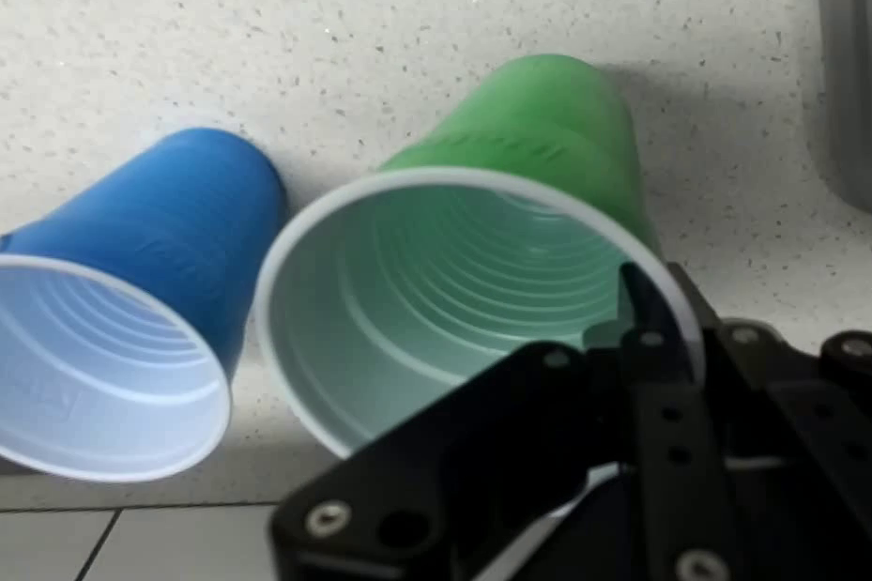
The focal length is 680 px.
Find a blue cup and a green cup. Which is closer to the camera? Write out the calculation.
Blue cup: pixel (85, 321), depth ≈ 25.2 cm
Green cup: pixel (448, 263), depth ≈ 21.4 cm
Compare the depths: 21.4 < 25.2
Answer: green cup
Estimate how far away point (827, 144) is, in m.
0.288
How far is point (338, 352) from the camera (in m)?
0.169
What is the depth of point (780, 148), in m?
0.292
